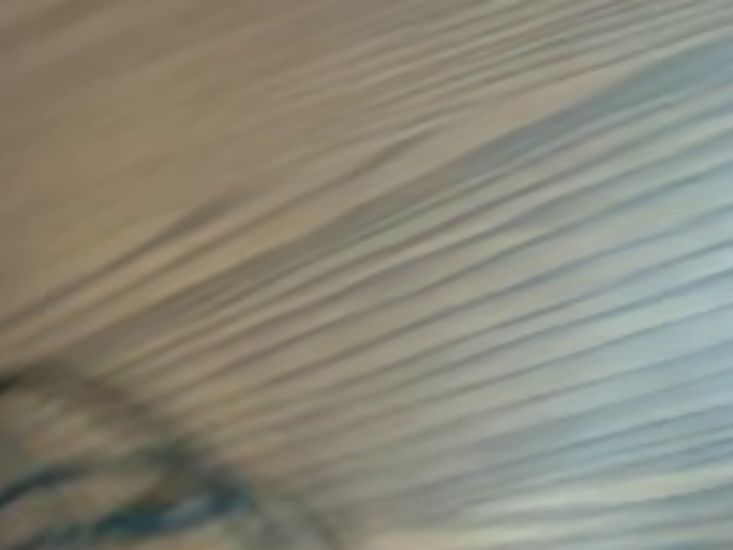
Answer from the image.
Measured from the camera, the spot at [197, 294] is 0.367 m away.
The z-distance from the camera to the spot at [596, 281] is 0.308 m.
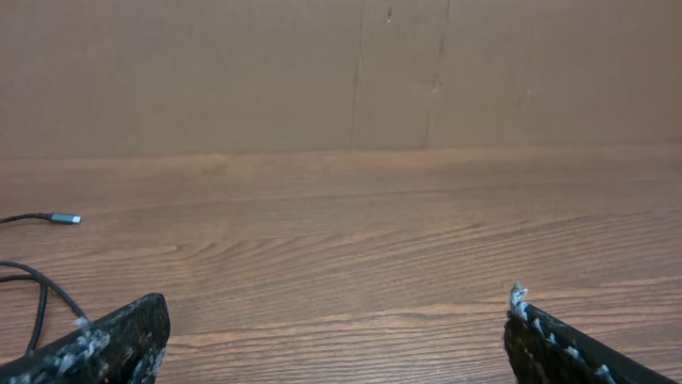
Measured from the camera, the spot at [609, 128] is 0.731 m away.
The z-distance from the camera to the spot at [619, 171] is 0.612 m.
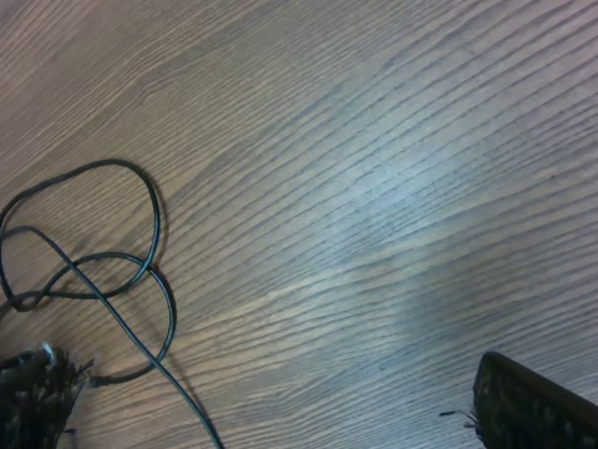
Measured from the camera, the spot at [511, 258] is 0.269 m away.
The z-distance from the camera to the spot at [535, 132] is 0.266 m.
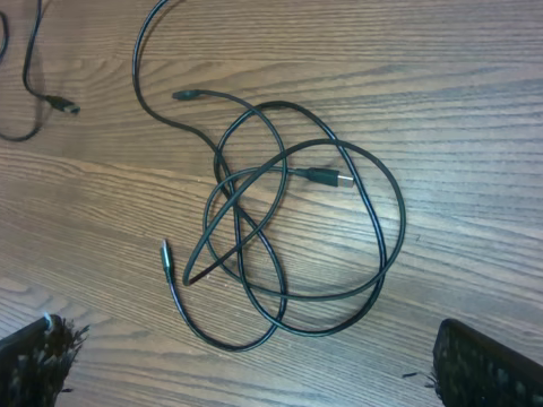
Measured from the camera, the spot at [242, 88] is 0.359 m away.
The z-distance from the camera to the spot at [403, 62] is 0.309 m.
